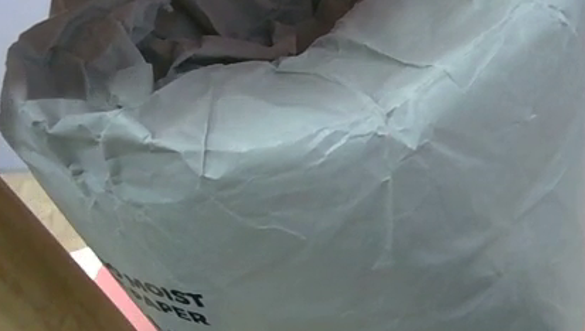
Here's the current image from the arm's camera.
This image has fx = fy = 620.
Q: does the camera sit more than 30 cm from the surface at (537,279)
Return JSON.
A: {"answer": false}
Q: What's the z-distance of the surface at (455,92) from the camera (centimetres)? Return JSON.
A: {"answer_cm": 8.1}
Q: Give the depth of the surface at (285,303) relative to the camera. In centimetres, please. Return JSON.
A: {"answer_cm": 9.2}
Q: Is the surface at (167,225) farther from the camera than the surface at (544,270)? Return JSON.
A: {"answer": false}
